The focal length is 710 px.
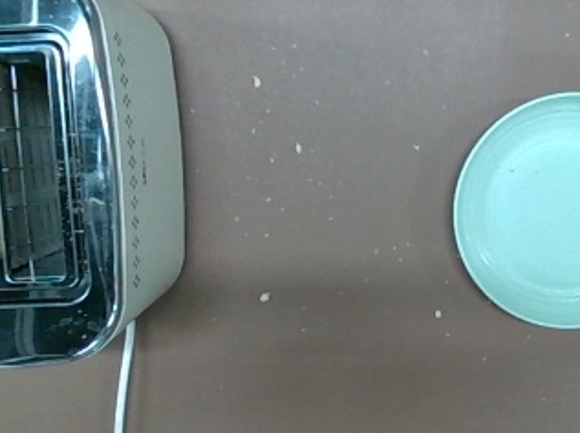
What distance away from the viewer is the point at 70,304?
447mm

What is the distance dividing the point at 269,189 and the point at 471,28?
217 millimetres

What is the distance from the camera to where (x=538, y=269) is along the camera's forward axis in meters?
0.589

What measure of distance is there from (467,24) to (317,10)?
126 mm

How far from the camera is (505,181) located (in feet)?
1.909

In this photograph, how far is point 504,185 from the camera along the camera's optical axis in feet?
1.911

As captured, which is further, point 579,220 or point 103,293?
point 579,220

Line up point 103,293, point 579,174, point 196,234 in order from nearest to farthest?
1. point 103,293
2. point 579,174
3. point 196,234

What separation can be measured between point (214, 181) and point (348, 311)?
16.1 cm

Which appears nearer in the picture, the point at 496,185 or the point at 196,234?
the point at 496,185

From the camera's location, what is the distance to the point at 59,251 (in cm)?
48.2

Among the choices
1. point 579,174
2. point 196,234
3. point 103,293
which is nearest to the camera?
point 103,293

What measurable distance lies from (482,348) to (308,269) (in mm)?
167

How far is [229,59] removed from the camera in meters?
0.598

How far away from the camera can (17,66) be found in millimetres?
467

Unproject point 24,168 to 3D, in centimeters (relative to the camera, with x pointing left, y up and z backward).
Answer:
(17.3, 3.2, -48.3)

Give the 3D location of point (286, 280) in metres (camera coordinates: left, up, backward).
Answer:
(0.002, -0.055, -0.620)

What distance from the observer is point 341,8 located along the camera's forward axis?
584 millimetres

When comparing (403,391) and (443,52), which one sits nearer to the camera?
(443,52)

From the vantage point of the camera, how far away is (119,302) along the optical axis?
17.88 inches

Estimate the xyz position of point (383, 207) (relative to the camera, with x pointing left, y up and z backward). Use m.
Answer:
(-0.080, 0.008, -0.603)

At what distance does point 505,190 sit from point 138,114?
0.303 metres

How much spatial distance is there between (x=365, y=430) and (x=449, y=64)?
0.328m
